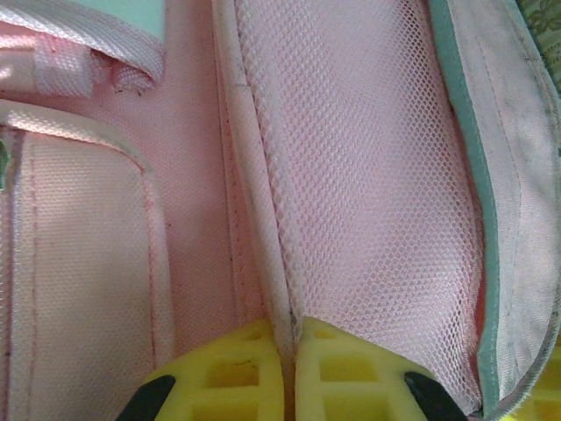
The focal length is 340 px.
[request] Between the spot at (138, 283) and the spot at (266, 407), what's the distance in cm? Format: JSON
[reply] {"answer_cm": 5.5}
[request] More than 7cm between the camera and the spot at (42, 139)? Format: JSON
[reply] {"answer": true}
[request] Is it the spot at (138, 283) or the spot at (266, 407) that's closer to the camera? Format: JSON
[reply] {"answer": "spot at (266, 407)"}
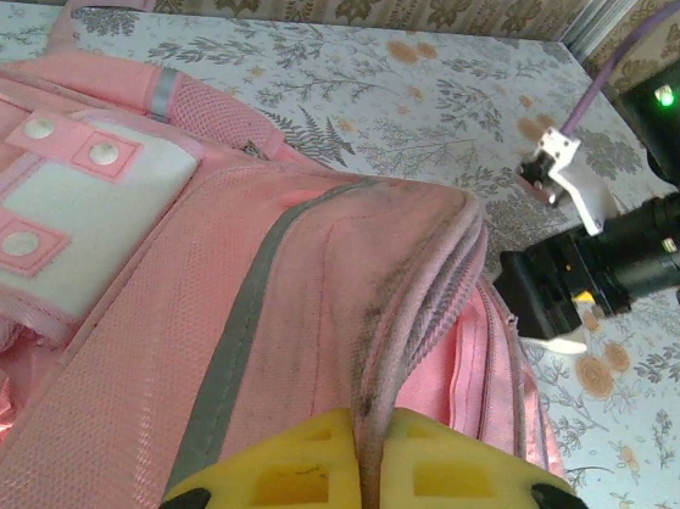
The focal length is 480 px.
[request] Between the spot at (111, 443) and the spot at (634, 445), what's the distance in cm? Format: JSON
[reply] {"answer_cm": 39.7}
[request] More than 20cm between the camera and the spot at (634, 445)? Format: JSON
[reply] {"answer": true}
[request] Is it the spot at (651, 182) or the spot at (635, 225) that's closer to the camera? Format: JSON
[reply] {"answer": "spot at (635, 225)"}
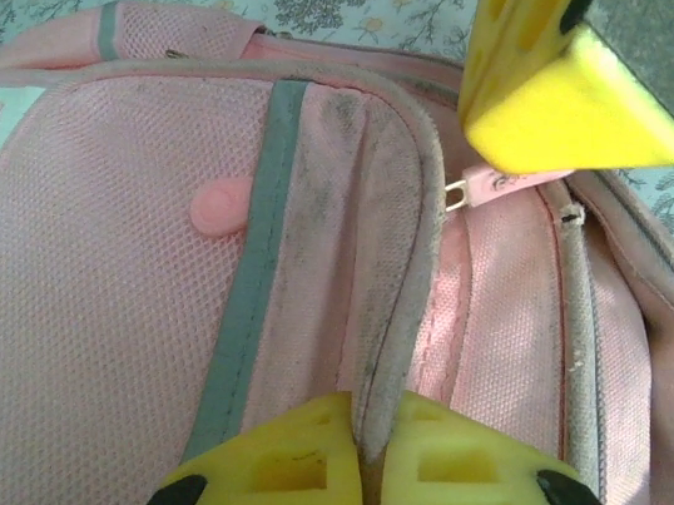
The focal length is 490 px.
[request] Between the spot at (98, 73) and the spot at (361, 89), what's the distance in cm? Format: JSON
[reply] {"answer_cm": 8.3}
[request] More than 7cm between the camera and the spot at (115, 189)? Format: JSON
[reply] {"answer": true}
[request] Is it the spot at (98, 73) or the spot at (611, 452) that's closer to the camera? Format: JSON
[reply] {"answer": "spot at (611, 452)"}
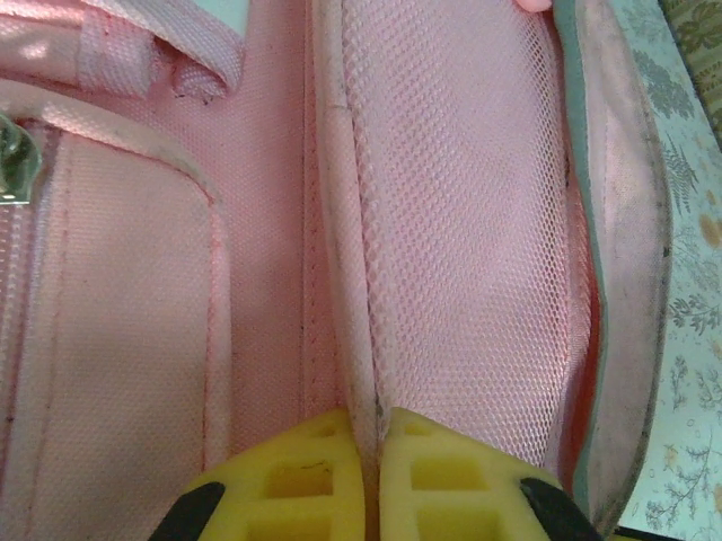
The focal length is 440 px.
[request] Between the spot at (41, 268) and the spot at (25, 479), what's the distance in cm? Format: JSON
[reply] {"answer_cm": 3.6}
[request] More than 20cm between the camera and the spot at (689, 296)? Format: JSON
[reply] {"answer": true}
